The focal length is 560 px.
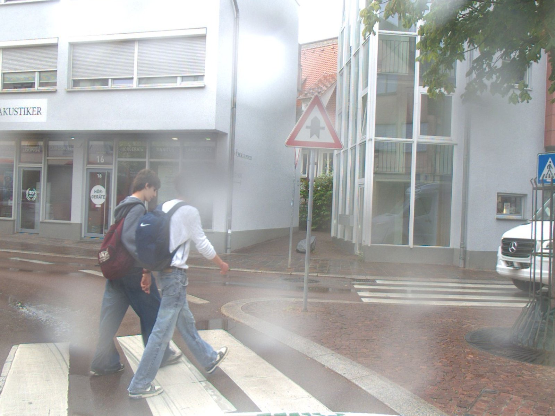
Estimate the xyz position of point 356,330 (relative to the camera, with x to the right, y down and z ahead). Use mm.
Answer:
(992, 1475, 7064)

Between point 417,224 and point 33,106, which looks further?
point 417,224

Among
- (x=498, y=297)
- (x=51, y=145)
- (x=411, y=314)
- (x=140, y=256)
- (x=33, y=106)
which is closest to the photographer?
(x=140, y=256)

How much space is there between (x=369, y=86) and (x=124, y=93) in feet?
23.7

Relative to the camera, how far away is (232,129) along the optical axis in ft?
55.2

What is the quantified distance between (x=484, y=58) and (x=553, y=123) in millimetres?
9973

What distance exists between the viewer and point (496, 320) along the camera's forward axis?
7702 millimetres

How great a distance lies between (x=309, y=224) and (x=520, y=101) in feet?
61.0

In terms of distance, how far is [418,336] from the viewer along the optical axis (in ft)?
22.2

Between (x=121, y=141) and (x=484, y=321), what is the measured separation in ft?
47.3

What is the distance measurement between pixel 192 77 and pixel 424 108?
27.5ft

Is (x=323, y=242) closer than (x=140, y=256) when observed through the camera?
No

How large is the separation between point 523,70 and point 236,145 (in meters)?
11.2

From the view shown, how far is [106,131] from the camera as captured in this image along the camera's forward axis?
673 inches

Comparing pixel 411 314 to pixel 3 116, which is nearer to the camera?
pixel 411 314

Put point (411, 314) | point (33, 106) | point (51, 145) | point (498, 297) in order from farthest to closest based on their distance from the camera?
point (51, 145) → point (33, 106) → point (498, 297) → point (411, 314)

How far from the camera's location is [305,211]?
87.7ft

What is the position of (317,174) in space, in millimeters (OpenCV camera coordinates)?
(2097, -1632, 28970)

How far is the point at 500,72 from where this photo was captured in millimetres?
7646

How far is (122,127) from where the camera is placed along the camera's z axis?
1660 centimetres

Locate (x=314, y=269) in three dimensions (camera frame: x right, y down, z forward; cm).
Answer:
(91, 145, 1390)

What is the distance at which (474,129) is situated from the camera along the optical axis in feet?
50.9

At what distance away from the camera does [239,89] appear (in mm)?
17274
